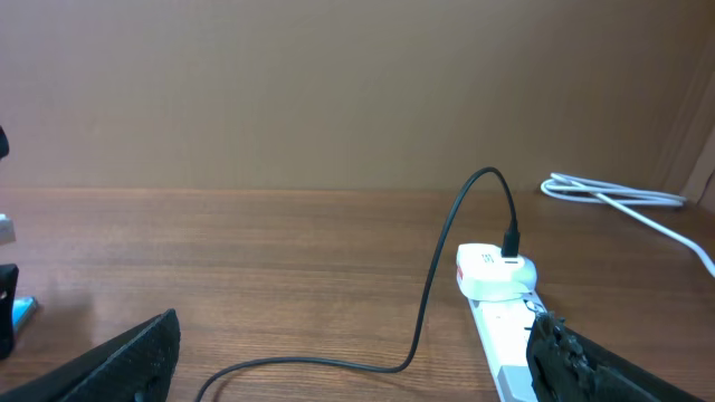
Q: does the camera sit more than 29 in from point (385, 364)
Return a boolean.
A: False
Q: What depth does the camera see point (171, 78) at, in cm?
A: Approx. 56.7 cm.
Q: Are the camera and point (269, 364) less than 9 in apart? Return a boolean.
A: False
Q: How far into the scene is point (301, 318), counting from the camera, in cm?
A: Approx. 35.3 cm.
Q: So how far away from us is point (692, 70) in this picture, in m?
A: Approx. 0.536 m.
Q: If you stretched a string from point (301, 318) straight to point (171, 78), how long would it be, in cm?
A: Approx. 44.3 cm.
